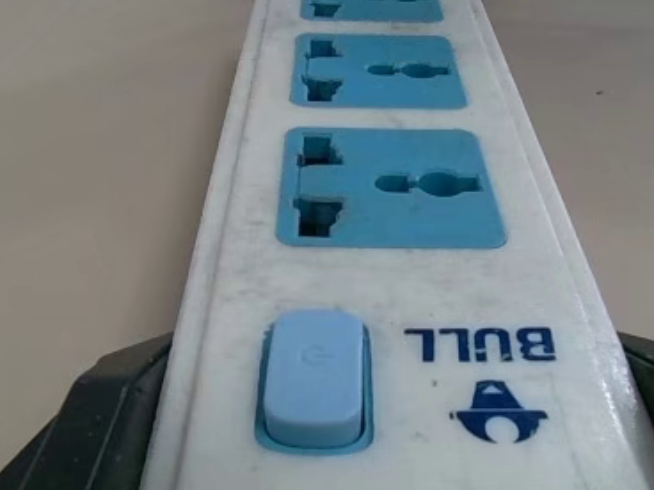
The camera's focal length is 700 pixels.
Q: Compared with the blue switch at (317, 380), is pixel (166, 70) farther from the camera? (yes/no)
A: Yes.
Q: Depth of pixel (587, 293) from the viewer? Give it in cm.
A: 9.3 centimetres.
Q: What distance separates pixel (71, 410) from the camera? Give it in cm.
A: 7.2 centimetres.
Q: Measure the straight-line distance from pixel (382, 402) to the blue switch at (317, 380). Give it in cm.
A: 0.8 centimetres.
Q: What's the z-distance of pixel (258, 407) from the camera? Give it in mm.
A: 76 millimetres.
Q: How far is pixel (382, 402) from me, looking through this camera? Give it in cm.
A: 7.8 centimetres.
